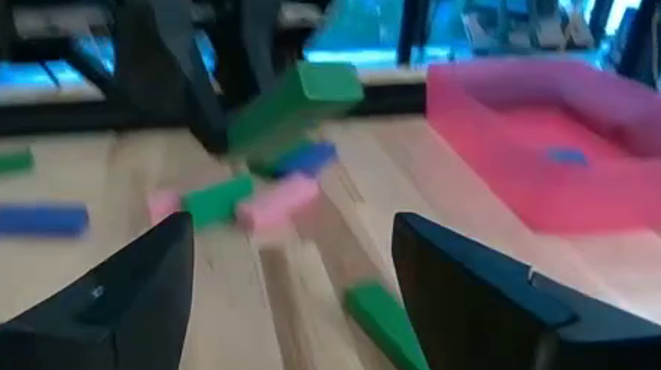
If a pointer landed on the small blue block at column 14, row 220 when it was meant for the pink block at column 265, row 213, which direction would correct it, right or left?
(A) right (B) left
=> (A)
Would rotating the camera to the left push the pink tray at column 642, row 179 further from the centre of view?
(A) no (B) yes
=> (B)
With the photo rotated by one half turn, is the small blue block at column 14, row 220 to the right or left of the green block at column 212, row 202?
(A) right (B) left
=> (A)
